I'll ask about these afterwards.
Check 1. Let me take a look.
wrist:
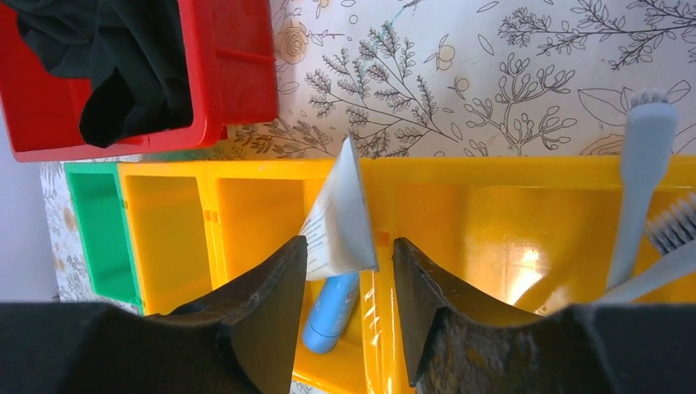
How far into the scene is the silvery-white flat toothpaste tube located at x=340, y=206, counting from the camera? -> Approximately 13.4 centimetres.
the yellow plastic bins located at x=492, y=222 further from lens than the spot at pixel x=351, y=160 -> Yep.
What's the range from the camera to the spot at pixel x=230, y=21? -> Its depth is about 23.1 centimetres.
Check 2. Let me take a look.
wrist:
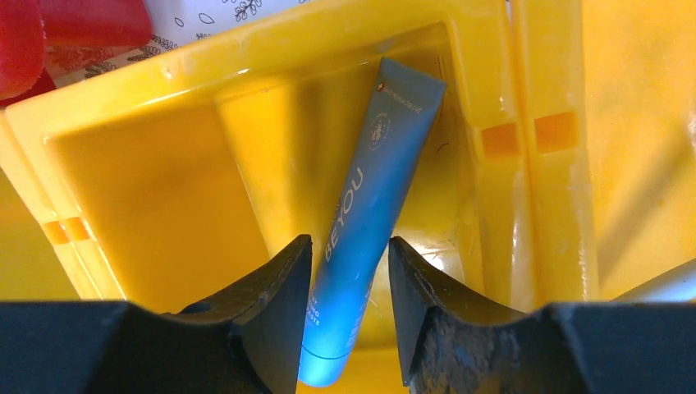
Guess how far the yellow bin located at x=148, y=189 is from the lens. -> 11.4 centimetres, roughly.
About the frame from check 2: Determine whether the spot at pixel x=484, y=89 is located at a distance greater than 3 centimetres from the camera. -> Yep.
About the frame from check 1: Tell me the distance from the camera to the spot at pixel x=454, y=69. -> It's roughly 20.0 centimetres from the lens.
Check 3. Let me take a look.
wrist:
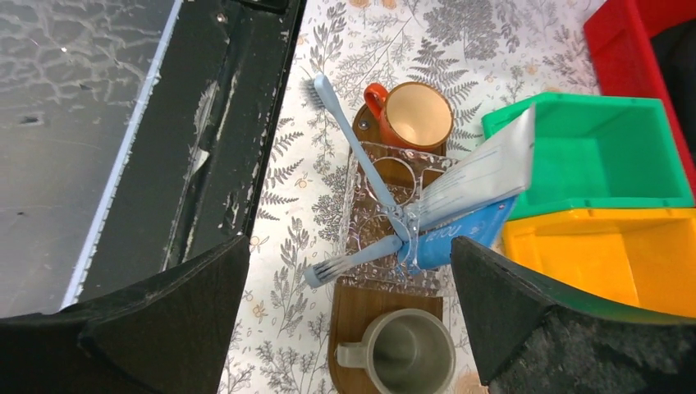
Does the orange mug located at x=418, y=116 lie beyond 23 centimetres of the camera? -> Yep.
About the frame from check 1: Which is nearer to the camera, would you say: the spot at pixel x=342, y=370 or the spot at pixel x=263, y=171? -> The spot at pixel x=263, y=171 is closer to the camera.
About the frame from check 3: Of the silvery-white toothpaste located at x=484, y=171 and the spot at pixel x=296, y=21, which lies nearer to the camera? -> Should be the silvery-white toothpaste located at x=484, y=171.
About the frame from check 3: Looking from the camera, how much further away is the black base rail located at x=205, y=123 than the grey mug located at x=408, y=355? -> 6.0 centimetres more distance.
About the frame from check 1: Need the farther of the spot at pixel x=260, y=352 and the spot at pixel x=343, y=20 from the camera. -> The spot at pixel x=343, y=20 is more distant.
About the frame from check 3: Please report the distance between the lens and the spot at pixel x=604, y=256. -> Somewhere near 39.8 centimetres.
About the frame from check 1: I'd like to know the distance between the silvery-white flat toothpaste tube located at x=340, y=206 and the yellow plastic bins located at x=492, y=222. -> I'd say 10.9 centimetres.
